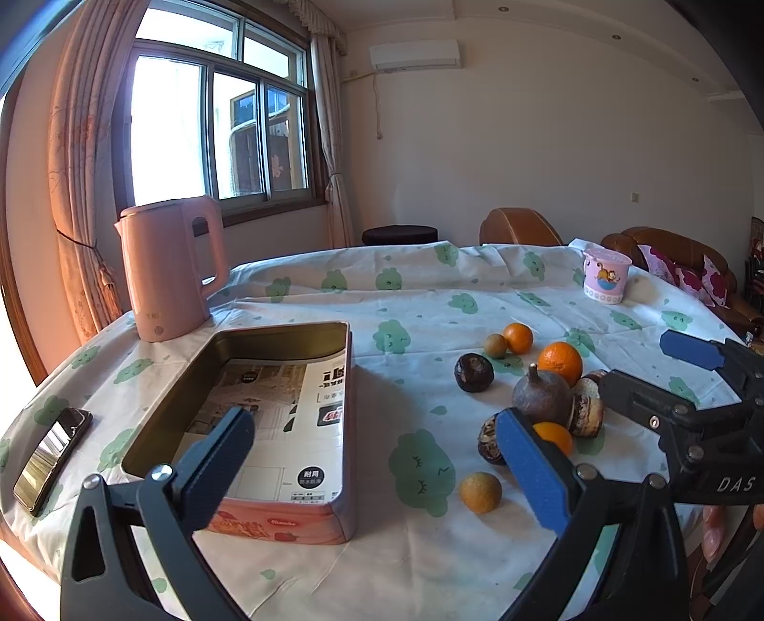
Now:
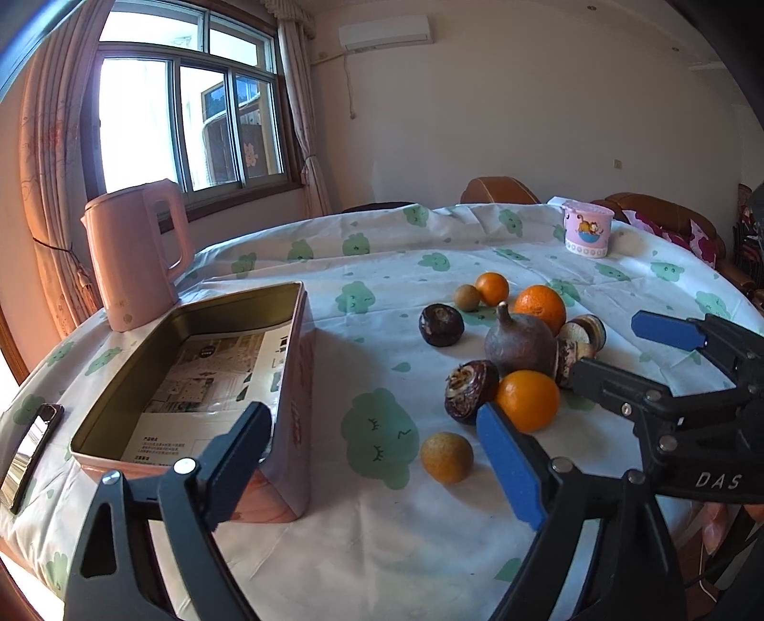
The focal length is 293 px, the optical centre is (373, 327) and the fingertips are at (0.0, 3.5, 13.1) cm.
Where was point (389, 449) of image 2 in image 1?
[430, 483]
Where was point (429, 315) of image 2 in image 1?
[465, 365]
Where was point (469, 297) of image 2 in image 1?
[498, 347]
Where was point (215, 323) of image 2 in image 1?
[257, 350]
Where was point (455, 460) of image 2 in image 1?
[488, 496]
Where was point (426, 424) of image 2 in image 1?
[461, 463]
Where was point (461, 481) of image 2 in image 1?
[490, 512]
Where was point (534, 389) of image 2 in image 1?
[553, 432]
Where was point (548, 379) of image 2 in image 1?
[564, 429]
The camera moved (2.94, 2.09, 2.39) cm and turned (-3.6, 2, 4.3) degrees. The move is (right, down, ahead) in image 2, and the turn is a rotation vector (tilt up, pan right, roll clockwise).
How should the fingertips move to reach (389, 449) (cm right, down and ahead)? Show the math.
Same point in image 1: (430, 483)
Lens distortion: too large to triangulate
Depth by eye ≈ 15.0 cm
Right of the camera ≈ 0.8 cm
Down from the camera ≈ 6.7 cm
Offset = (right, down, depth) - fingertips = (0.8, 6.7, 15.0) - (0.0, 3.5, 13.1) = (0.8, 3.2, 1.9) cm
If I closed now, would that point be between the fingertips? no
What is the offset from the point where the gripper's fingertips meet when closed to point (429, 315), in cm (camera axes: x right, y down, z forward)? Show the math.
Same point in image 1: (465, 365)
Lens distortion: too large to triangulate
Depth by eye ≈ 23.0 cm
Right of the camera = (x - centre x) · depth / focal length = (429 - 373) · 23.0 / 293 = 4.4 cm
Down from the camera = (y - centre y) · depth / focal length = (315 - 327) · 23.0 / 293 = -0.9 cm
Offset = (right, down, depth) - fingertips = (4.4, -0.9, 23.0) - (0.0, 3.5, 13.1) = (4.4, -4.4, 9.9) cm
If I closed now, would that point be between the fingertips? no
